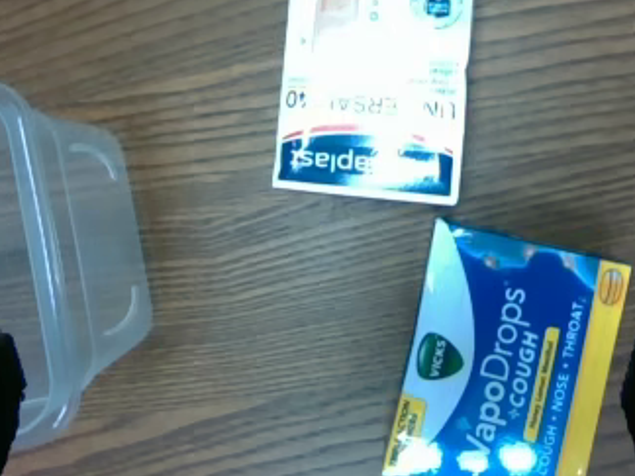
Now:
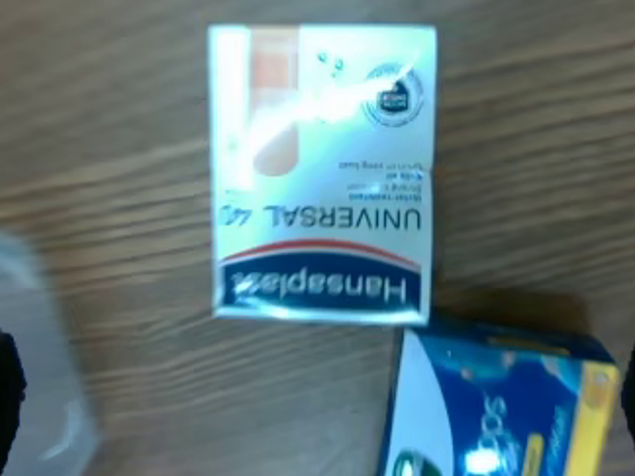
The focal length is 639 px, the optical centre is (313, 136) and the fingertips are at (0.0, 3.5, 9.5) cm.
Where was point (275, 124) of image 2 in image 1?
[339, 23]
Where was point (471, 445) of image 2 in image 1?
[491, 333]
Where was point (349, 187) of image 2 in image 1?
[396, 79]
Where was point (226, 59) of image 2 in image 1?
out of view
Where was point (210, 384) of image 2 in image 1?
[259, 280]
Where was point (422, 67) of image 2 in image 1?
out of view
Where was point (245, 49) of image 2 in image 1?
out of view
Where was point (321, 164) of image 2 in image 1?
[373, 58]
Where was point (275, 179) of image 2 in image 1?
[334, 69]
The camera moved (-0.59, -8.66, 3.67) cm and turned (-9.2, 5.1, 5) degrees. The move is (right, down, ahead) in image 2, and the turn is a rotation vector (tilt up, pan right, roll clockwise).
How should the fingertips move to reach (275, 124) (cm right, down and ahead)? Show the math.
In image 1: (339, 23)
Lens distortion: small
Corrected for the turn = (339, 23) rotated by (9.2, -5.1, -5) degrees = (267, -86)
Parallax in y = -86 − 124 = -210 px
Pixels from centre = -86 − 136 = -222 px
Depth = (focal length × move down − pixels from centre × move ahead) / parallax = (639 × (-8.66) − (-222) × 3.67) / (-210) = (-5533.74 − (-814.74)) / (-210) = -4719 / (-210) = 22.5 cm
Right of the camera = (x − centre x) × depth / focal length = (275 − 313) × 22.5 / 639 = -1.3 cm
Down from the camera = (y − centre y) × depth / focal length = (124 − 136) × 22.5 / 639 = -0.4 cm
Offset = (right, down, depth) − fingertips = (-1.3, -0.4, 22.5) − (0.0, 3.5, 9.5) = (-1.3, -3.9, 13.0) cm
Between the fingers? no
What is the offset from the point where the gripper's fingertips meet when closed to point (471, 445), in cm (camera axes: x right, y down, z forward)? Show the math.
In image 1: (491, 333)
Lens distortion: small
Corrected for the turn = (491, 333) rotated by (9.2, -5.1, -5) degrees = (437, 209)
Parallax in y = 209 − 445 = -236 px
Pixels from centre = 209 − 136 = 73 px
Depth = (focal length × move down − pixels from centre × move ahead) / parallax = (639 × (-8.66) − 73 × 3.67) / (-236) = (-5533.74 − 267.91) / (-236) = -5801.65 / (-236) = 24.6 cm
Right of the camera = (x − centre x) × depth / focal length = (471 − 313) × 24.6 / 639 = 6.1 cm
Down from the camera = (y − centre y) × depth / focal length = (445 − 136) × 24.6 / 639 = 11.9 cm
Offset = (right, down, depth) − fingertips = (6.1, 11.9, 24.6) − (0.0, 3.5, 9.5) = (6.1, 8.4, 15.1) cm
Between the fingers? no
